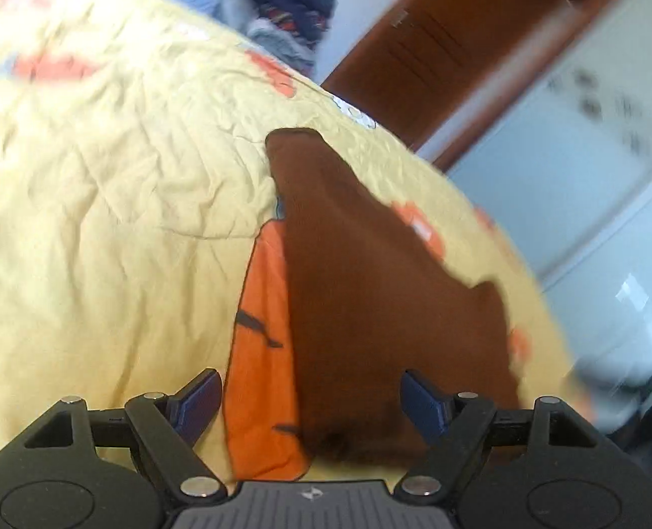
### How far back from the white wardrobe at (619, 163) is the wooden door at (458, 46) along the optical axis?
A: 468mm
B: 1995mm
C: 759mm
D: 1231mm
D: 1231mm

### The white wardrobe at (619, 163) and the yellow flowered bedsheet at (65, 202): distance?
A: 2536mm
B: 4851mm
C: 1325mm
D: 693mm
C: 1325mm

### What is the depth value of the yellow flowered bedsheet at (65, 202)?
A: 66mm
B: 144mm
B: 144mm

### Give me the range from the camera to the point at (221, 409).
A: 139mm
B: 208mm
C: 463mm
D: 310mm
A: 139mm

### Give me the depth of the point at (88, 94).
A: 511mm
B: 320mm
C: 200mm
C: 200mm

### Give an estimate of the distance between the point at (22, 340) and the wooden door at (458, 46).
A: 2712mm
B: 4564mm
A: 2712mm

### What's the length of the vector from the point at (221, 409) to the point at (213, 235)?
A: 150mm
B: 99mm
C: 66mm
B: 99mm

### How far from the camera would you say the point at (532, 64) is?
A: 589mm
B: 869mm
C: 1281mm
C: 1281mm

